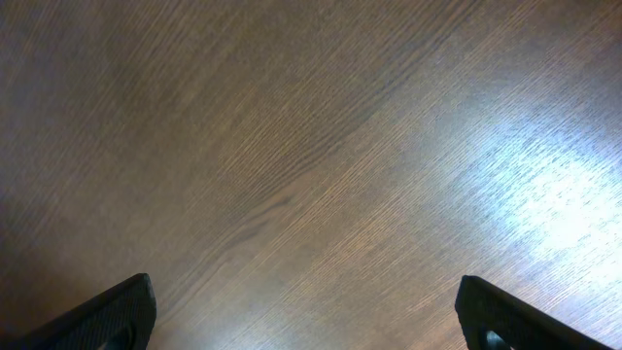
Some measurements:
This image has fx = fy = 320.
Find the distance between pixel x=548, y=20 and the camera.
10.2 inches
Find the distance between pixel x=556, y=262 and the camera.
12.5 inches
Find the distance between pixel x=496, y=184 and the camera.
11.8 inches
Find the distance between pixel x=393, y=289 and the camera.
13.4 inches
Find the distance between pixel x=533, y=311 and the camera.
2.7 inches
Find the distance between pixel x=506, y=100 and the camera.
11.0 inches
